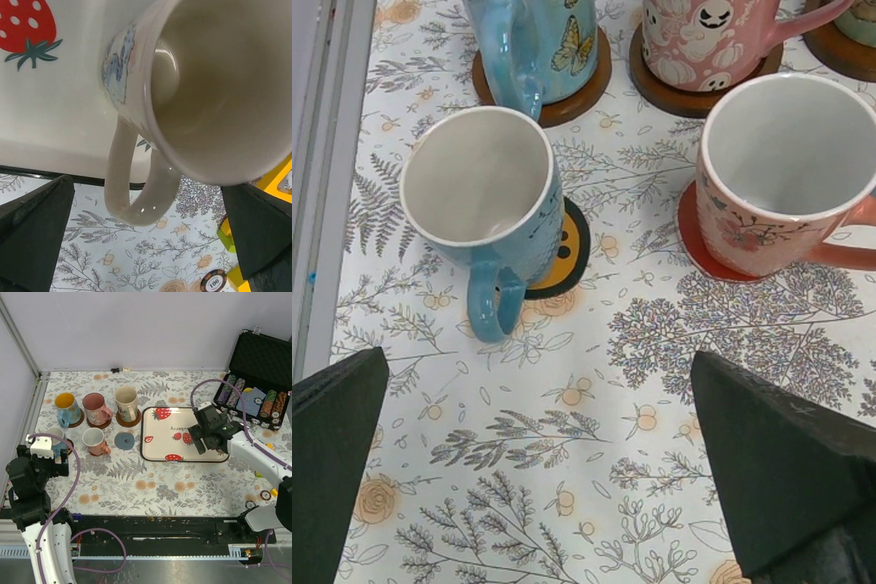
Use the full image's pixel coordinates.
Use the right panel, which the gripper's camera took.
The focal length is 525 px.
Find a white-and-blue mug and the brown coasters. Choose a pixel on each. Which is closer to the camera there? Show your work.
White-and-blue mug: at (478, 195), depth ≈ 33.8 cm
Brown coasters: at (579, 98), depth ≈ 38.8 cm
Comparison: 33.8 < 38.8
Closer: white-and-blue mug
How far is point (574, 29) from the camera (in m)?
0.33
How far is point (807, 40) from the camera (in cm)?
37.8
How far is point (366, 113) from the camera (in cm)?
43.2
